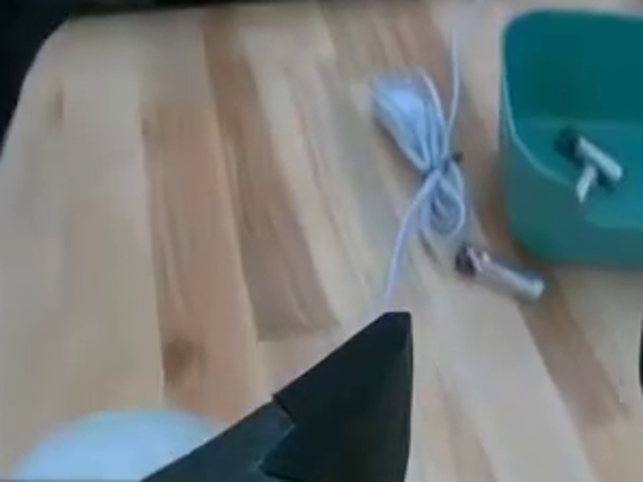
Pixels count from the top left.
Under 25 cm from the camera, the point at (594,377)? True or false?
false
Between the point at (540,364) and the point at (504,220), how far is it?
9.4 cm or so.
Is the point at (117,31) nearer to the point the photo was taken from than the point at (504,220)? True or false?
false
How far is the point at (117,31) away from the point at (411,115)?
I get 22.7 cm.
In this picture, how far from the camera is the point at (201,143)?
43.8 cm from the camera.
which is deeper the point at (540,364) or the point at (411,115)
The point at (411,115) is the more distant one.
